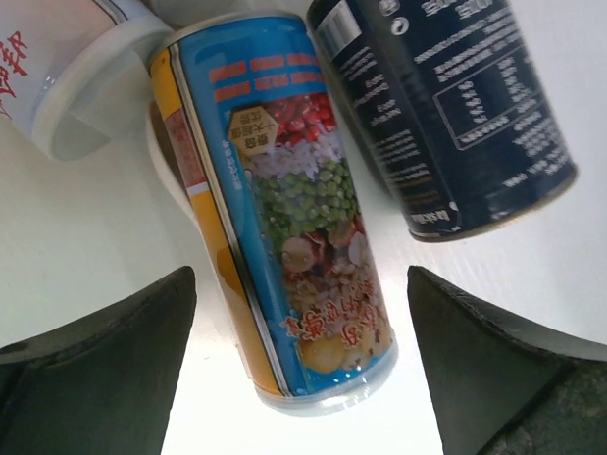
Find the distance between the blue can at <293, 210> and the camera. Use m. 0.132
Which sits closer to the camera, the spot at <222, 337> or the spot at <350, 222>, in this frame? spot at <350, 222>
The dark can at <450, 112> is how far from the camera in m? 0.134
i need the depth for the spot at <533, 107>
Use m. 0.136
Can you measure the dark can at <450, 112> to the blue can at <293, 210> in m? 0.065
